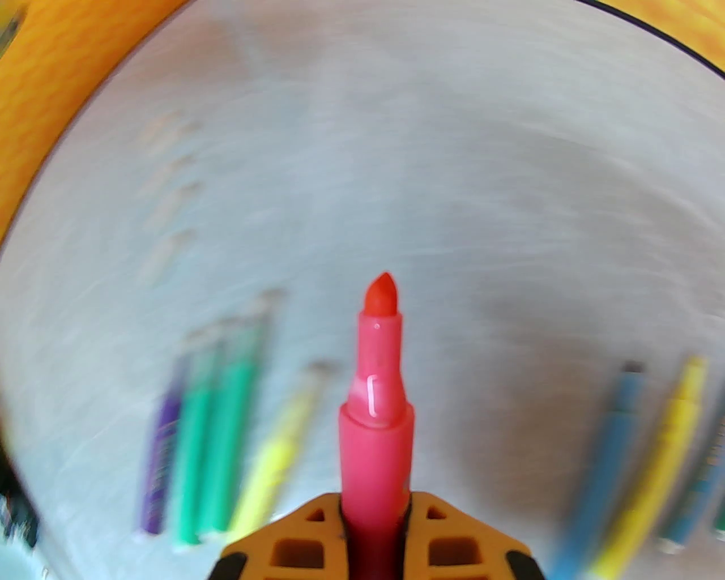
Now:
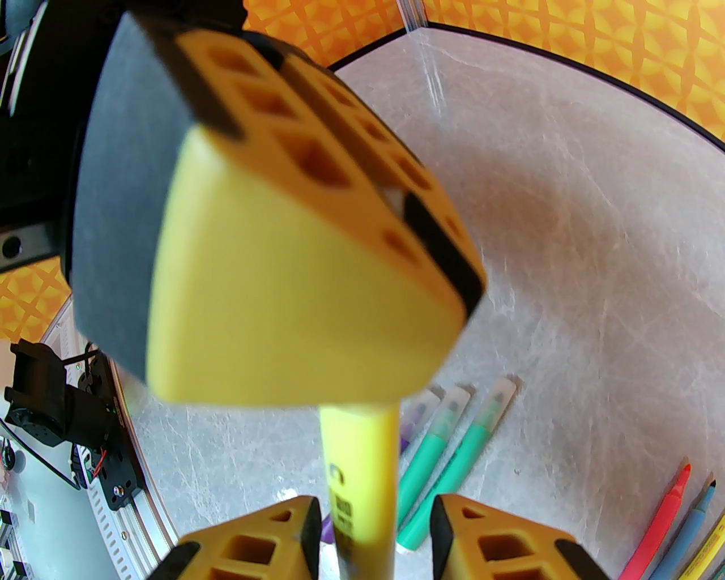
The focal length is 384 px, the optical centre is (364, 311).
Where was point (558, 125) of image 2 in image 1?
[340, 10]
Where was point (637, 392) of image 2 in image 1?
[469, 259]
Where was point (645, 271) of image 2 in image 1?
[454, 112]
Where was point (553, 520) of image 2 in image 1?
hidden
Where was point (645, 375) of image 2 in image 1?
[477, 234]
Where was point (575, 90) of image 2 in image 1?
out of view
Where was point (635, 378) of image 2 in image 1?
[461, 241]
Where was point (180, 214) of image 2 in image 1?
out of view
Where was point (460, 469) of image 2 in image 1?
[239, 417]
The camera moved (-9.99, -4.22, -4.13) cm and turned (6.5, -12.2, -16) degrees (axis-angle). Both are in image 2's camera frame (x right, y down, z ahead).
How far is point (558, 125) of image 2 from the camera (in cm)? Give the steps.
Match in image 1: (340, 10)
Lens distortion: too large to triangulate
Depth by eye ≈ 34.2 cm
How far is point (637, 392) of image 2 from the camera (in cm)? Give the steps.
Match in image 1: (469, 259)
Lens distortion: too large to triangulate
Depth by eye ≈ 20.9 cm
